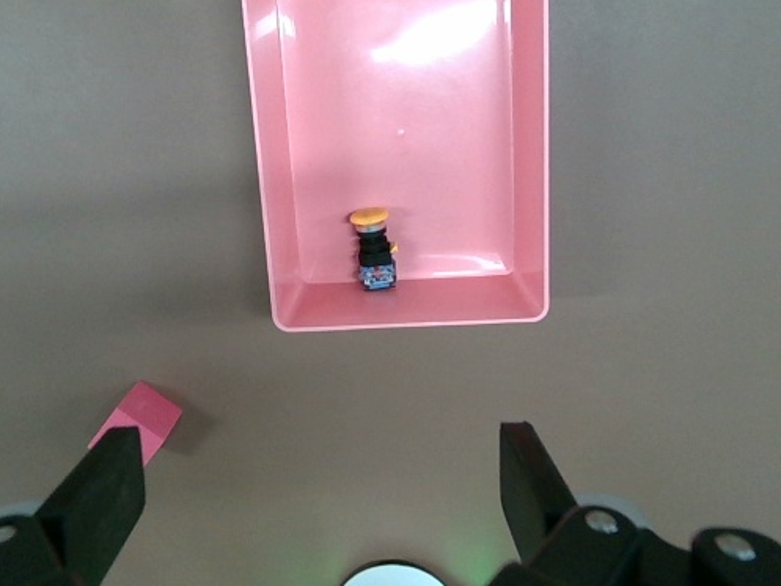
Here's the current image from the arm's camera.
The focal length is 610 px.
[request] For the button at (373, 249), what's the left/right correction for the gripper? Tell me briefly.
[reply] Estimate: 1.0 inches right.
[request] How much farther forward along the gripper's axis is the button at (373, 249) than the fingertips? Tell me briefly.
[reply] About 16.9 inches.
